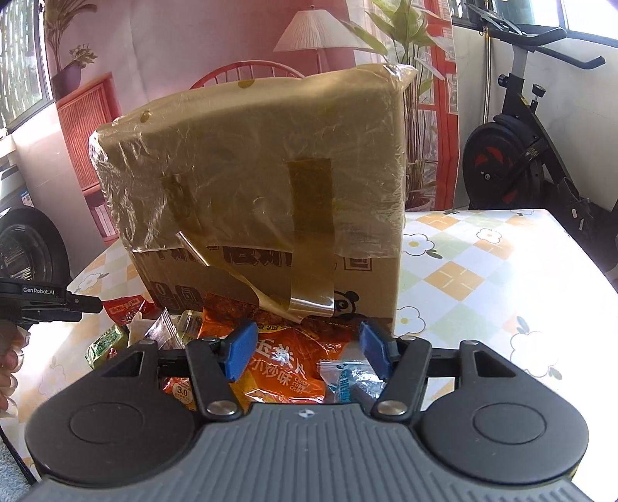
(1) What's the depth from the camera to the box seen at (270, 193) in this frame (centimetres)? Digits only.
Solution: 18.7
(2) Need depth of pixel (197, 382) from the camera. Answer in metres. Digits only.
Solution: 0.066
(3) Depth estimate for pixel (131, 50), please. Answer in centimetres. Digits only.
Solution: 47.7
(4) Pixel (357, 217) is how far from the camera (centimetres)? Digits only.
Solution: 18.1
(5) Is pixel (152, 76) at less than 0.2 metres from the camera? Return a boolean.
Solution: False
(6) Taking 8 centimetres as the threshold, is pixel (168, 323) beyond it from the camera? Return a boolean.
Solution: True
